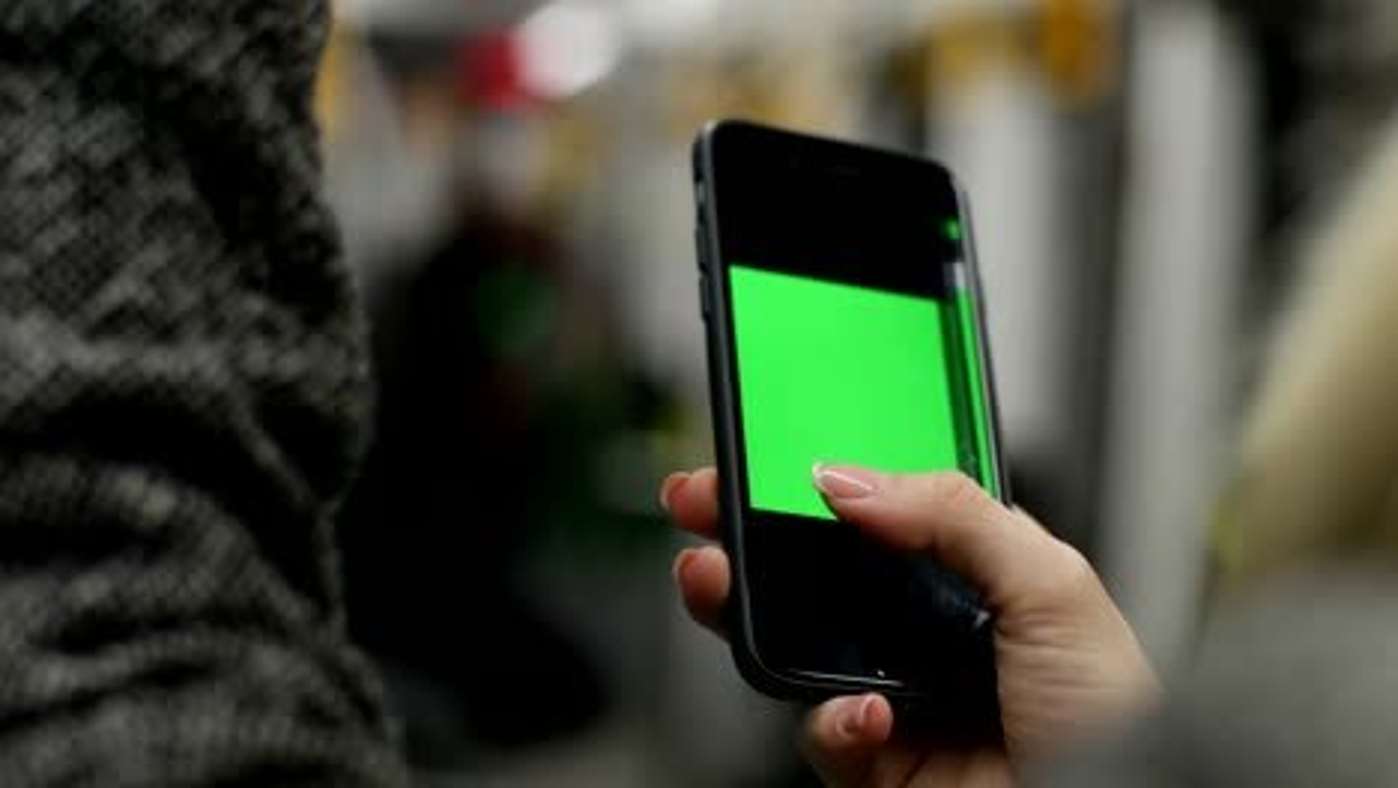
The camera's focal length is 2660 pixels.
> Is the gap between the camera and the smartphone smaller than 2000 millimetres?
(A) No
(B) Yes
(B)
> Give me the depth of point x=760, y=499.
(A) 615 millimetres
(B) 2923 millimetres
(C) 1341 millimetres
(A)
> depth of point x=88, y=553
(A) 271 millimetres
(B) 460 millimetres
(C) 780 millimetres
(B)
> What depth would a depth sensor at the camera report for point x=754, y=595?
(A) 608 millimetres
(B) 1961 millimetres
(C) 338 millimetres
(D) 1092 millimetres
(A)
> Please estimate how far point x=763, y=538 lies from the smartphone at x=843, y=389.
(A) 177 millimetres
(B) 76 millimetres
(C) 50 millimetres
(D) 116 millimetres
(C)
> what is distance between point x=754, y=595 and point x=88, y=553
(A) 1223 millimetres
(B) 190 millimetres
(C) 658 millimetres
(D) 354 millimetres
(B)
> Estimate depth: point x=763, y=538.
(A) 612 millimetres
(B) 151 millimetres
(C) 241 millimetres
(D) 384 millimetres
(A)
